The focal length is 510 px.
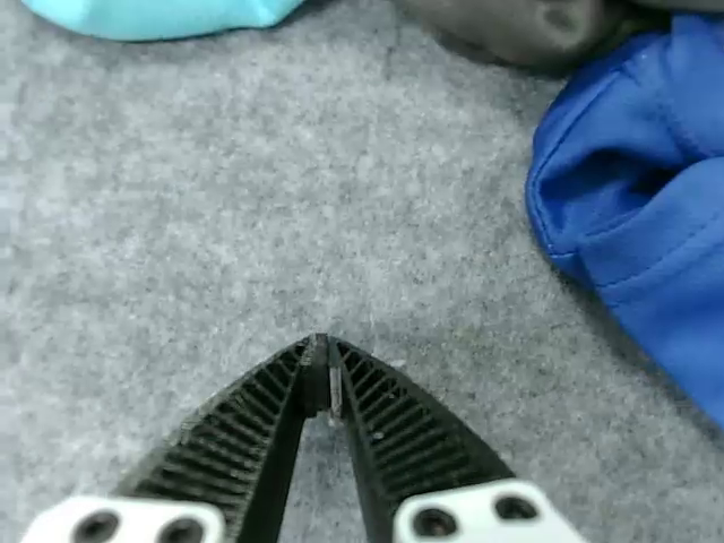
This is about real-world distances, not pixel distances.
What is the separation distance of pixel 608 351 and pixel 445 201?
0.195 feet

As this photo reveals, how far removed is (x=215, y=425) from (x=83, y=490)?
6.3 cm

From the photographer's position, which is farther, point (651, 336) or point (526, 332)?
point (526, 332)

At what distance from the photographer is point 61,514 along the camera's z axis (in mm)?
71

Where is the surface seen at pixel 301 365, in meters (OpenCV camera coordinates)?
(-0.011, 0.023, 0.115)

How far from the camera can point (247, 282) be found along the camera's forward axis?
13.7cm

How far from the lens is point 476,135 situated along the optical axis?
141 mm

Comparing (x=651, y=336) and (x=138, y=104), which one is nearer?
(x=651, y=336)

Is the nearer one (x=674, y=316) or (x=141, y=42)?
(x=674, y=316)

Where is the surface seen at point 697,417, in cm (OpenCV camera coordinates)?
(9.5, 4.2, 14.0)

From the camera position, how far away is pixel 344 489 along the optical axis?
13.5 cm

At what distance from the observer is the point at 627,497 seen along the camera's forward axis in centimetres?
13.8

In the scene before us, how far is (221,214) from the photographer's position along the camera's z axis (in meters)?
0.138

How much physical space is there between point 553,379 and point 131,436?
0.366ft

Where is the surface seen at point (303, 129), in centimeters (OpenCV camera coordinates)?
(-1.2, -3.7, 14.0)

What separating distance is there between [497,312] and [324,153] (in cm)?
6.4

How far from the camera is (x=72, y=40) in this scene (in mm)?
138

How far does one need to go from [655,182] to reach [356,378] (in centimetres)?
8.4

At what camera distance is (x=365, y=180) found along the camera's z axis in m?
0.139

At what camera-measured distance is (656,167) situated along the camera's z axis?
120 millimetres

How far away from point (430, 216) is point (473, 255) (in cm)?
1.6
